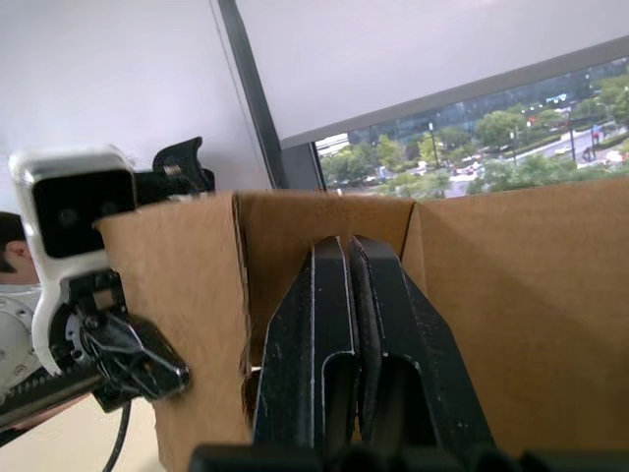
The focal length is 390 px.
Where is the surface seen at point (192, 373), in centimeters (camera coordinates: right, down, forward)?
(-4.1, 4.5, 12.4)

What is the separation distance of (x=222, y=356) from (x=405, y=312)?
54mm

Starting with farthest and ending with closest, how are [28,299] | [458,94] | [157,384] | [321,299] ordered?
1. [458,94]
2. [28,299]
3. [157,384]
4. [321,299]

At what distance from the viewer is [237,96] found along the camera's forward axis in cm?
112.2

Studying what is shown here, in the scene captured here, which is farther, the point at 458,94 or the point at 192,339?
the point at 458,94

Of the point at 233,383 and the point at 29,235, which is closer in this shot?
the point at 233,383

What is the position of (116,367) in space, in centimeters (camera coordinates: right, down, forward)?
(-8.2, 5.4, 15.5)

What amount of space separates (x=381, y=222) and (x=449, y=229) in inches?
1.08

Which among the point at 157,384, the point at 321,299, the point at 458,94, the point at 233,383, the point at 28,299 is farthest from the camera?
the point at 458,94

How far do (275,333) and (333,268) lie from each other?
0.019 metres

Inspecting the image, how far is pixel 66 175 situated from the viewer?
0.535ft

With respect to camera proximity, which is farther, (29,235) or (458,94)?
(458,94)

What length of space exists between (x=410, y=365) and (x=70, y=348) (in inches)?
7.05

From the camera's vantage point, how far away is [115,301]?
0.175m

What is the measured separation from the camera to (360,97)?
97.2cm

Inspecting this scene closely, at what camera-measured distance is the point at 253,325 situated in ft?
0.292

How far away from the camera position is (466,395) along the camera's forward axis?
6.1cm

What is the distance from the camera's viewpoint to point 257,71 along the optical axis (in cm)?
105.8

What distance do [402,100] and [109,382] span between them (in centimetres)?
91.3

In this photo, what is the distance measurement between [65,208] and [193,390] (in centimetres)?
10.4

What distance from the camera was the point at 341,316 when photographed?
67 millimetres

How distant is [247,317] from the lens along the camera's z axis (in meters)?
0.086

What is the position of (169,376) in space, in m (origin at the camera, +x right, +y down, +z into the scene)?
(-0.049, 0.046, 0.126)
